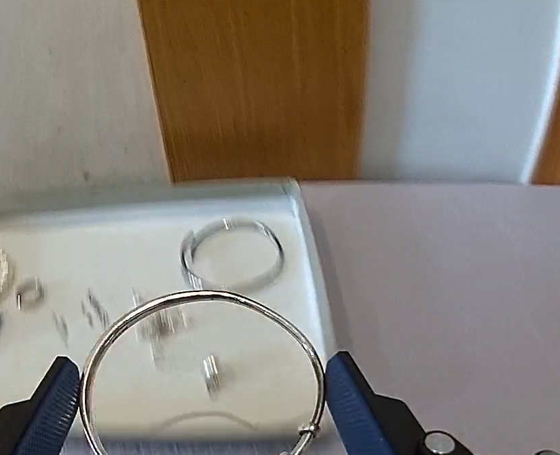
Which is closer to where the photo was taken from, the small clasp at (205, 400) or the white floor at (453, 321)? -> That's the small clasp.
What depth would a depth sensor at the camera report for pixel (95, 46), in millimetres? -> I'd say 282 mm.
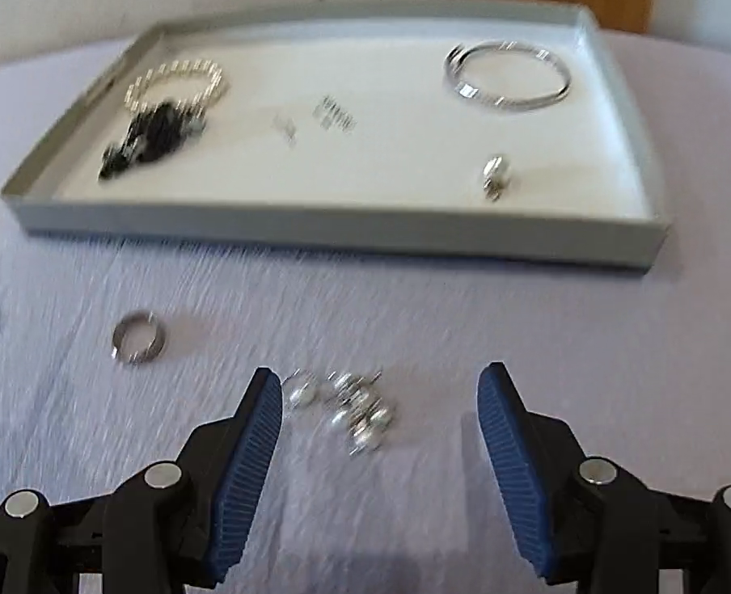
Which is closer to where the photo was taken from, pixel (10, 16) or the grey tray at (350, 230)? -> That's the grey tray at (350, 230).
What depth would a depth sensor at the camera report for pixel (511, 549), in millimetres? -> I'd say 121 mm.
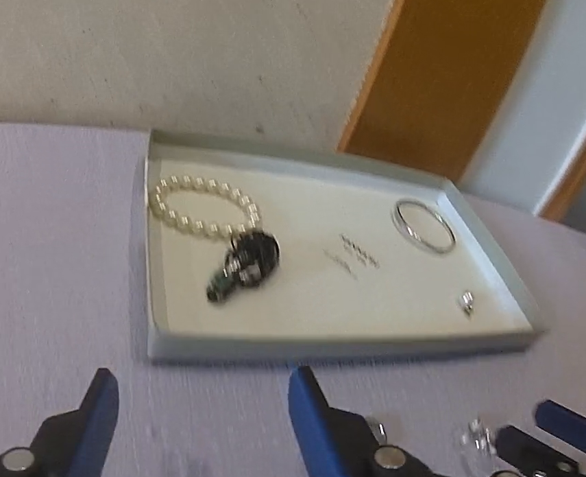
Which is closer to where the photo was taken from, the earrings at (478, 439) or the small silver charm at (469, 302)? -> That's the earrings.
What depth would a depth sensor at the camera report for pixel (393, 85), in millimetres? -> I'd say 375 mm.
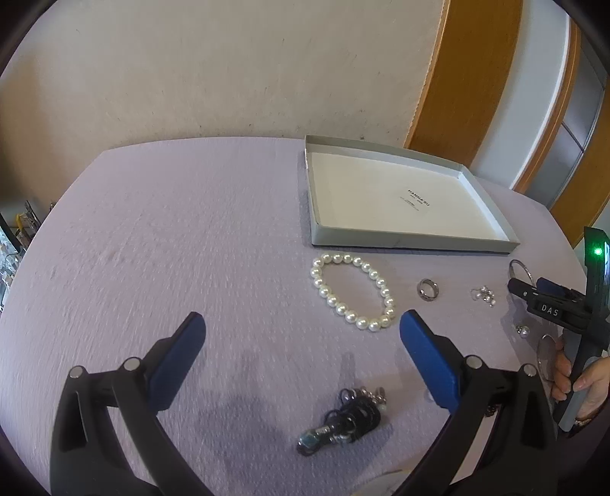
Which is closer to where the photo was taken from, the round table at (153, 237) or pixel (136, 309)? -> That's pixel (136, 309).
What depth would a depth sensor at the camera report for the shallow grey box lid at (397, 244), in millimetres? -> I'd say 214 mm.
